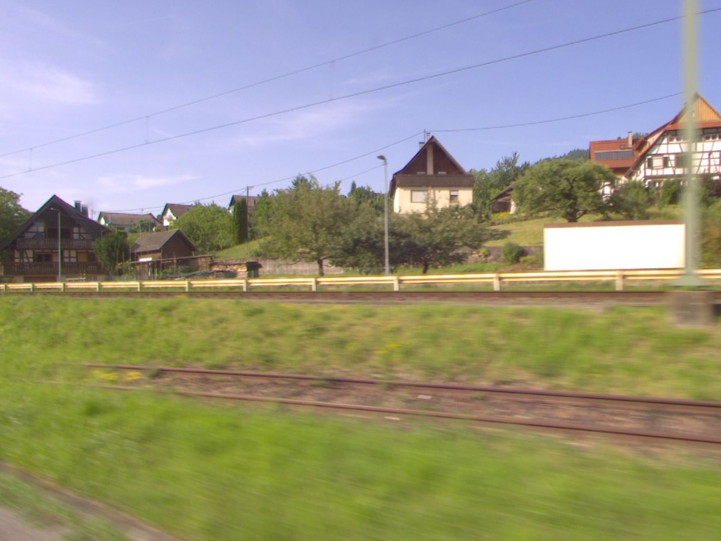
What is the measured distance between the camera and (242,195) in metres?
74.5

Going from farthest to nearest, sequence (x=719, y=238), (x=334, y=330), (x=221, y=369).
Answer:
(x=719, y=238), (x=334, y=330), (x=221, y=369)

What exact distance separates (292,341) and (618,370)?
593 cm

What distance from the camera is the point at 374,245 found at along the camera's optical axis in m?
30.3

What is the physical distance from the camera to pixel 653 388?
22.3 ft

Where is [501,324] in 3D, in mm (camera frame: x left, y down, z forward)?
(-2389, 883, 8954)

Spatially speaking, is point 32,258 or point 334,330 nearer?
point 334,330

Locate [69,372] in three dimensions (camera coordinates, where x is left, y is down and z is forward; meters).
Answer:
(4.78, 1.63, 9.58)

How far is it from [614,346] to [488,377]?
201 centimetres

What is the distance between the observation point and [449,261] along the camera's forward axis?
43380mm

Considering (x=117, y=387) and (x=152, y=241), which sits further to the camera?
(x=152, y=241)

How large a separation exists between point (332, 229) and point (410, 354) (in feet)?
81.2

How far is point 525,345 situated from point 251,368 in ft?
16.0

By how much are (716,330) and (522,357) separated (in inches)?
119

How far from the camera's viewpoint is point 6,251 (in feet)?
230

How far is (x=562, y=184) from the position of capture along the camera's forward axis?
39124 millimetres

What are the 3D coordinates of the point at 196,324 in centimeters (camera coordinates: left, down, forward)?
(359, 116, 1253)

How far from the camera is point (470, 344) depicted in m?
8.63

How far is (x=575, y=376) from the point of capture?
7235mm

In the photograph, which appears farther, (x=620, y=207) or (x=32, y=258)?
(x=32, y=258)

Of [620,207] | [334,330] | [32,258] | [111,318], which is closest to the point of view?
[334,330]

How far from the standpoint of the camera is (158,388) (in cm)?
692

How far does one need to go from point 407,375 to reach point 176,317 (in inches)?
273
